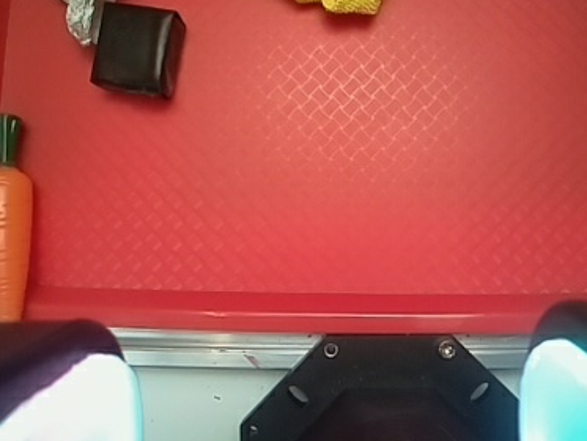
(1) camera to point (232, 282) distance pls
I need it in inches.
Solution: 11.5
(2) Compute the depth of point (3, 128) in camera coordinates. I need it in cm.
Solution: 28.8
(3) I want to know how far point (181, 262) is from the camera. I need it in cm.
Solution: 29.4
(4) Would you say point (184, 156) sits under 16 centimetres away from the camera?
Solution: No.
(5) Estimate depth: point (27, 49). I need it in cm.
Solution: 30.0
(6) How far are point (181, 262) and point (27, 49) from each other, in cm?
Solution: 15.8
